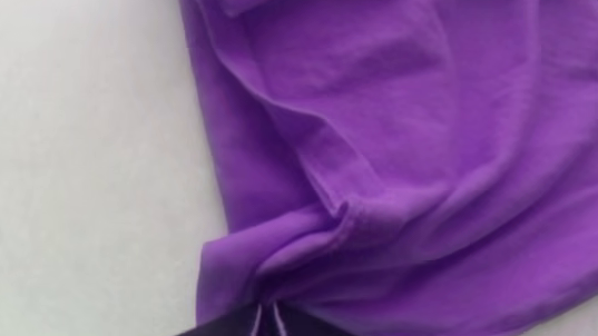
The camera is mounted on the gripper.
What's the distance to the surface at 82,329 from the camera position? 108 millimeters
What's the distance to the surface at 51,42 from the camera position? 126 millimeters
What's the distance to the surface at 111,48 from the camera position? 131 millimeters
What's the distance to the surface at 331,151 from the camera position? 132 millimeters
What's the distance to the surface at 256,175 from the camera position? 130 millimeters
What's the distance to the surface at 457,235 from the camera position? 137 millimeters
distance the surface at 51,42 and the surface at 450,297 190 millimeters
